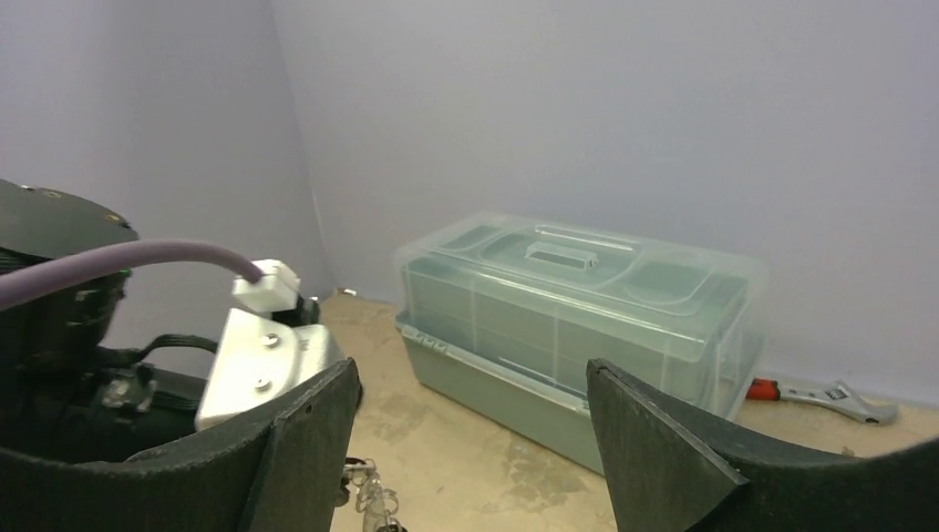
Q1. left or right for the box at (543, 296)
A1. Right

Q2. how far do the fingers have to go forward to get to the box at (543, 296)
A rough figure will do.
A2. 0.23 m

